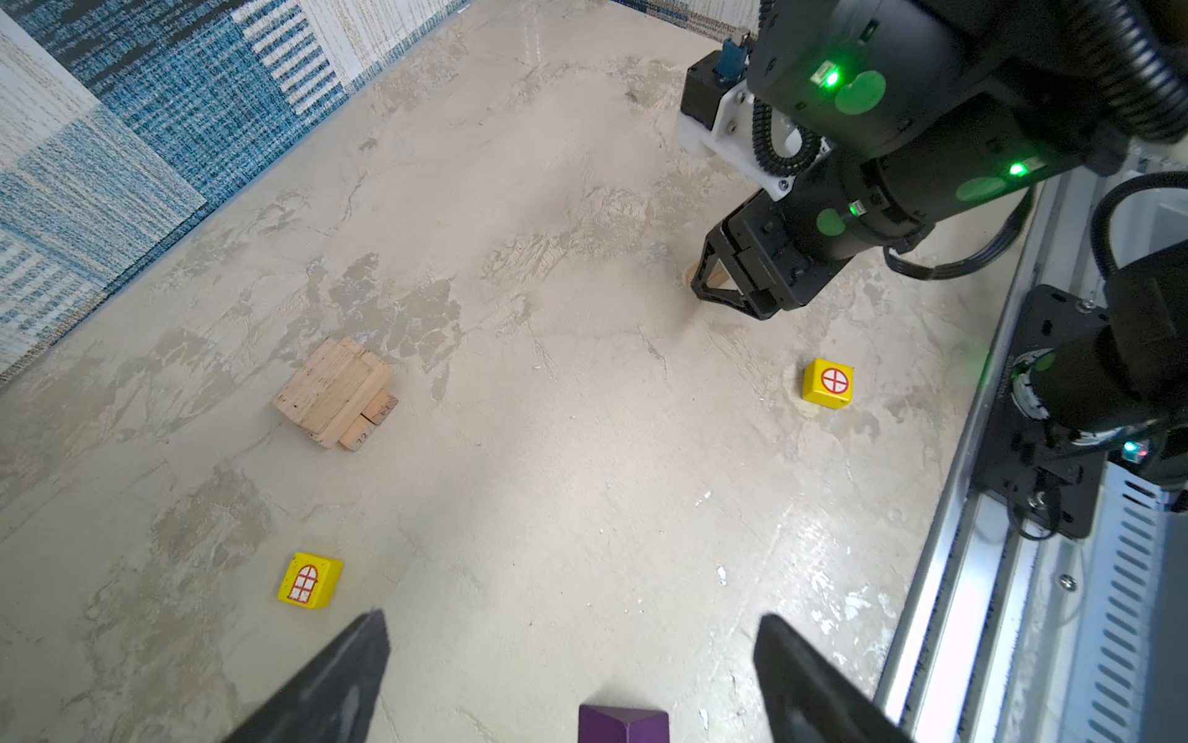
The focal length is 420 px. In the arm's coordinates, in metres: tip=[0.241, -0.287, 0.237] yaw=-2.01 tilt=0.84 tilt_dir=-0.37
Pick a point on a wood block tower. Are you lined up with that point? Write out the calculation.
Wood block tower: at (335, 391)
Going straight down, the gripper lands at: (589, 551)
Offset right in the picture: about -0.187 m
Offset up in the picture: about 0.106 m
Picture right, in the arm's axes = (cos(yaw), sin(yaw)) = (cos(-2.01), sin(-2.01)) = (-0.425, -0.905)
Picture up, in the arm's axes = (-sin(yaw), cos(yaw)) = (0.905, -0.425)
Move = offset right * picture right + offset up * picture up = -0.187 * (-0.425, -0.905) + 0.106 * (0.905, -0.425) = (0.175, 0.124) m
Goal = tip + move = (0.241, -0.287) + (0.175, 0.124) = (0.416, -0.163) m
Length of the move = sqrt(0.175^2 + 0.124^2) = 0.214 m
Lined up (within 0.02 m)? 0.214 >= 0.02, so no
